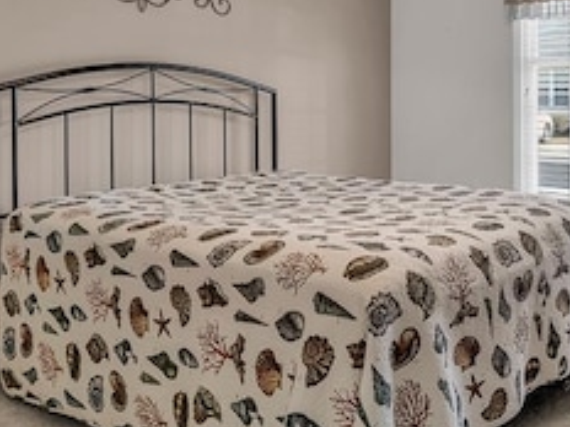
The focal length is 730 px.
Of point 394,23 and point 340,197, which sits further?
point 394,23

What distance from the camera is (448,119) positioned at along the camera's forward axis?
16.1 feet

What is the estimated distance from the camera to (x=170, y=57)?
13.2ft

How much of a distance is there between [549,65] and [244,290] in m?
2.95

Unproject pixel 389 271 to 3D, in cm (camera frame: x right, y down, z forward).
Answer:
(30, 16, 205)

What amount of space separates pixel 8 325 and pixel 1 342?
0.10 metres

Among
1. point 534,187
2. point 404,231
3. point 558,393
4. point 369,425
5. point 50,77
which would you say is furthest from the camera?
point 534,187

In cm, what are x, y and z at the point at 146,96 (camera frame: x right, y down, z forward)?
(-69, -62, 396)

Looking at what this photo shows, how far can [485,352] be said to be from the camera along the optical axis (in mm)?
2328

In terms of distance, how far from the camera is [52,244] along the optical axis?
3007 millimetres

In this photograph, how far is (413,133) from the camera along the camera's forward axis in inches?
202

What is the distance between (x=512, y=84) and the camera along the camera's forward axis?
449 cm

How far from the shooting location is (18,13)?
3469mm

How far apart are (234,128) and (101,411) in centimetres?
195

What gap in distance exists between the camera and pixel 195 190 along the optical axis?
11.7ft

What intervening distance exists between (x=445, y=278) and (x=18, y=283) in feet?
5.99

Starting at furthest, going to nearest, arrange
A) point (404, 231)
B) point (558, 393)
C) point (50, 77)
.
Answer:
point (50, 77) → point (558, 393) → point (404, 231)

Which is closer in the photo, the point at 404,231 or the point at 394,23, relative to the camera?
the point at 404,231

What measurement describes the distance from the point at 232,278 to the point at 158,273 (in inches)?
13.8

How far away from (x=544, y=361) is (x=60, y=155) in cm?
239

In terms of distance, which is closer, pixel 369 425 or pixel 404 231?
pixel 369 425

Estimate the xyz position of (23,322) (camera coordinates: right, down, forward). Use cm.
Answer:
(-96, 39, 321)

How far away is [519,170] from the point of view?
4.54 metres
